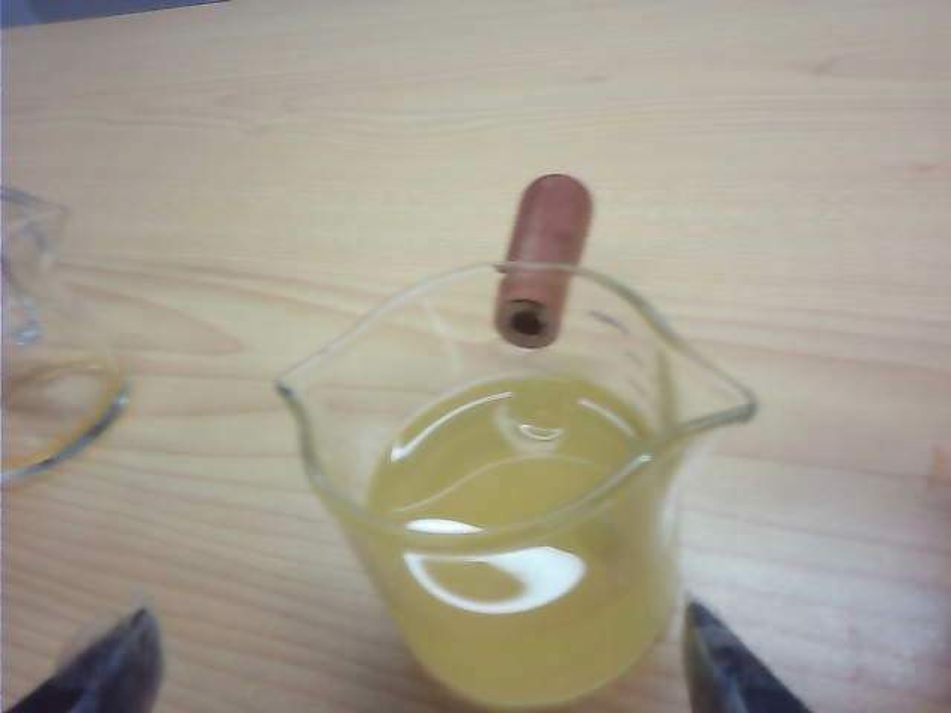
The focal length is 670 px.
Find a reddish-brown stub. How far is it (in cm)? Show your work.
Location: (543, 254)
Opposite edges: (507, 250), (572, 268)
Size in pixels = √((572 - 507)² + (268 - 250)²) = 67 px
True size ≈ 1.5 cm
Distance from the camera = focal length × true size / size in pixels = 670 × 1.5 / 67 = 15.0 cm
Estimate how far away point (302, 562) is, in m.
0.15
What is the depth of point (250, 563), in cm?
15.5
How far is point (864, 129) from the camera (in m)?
0.24
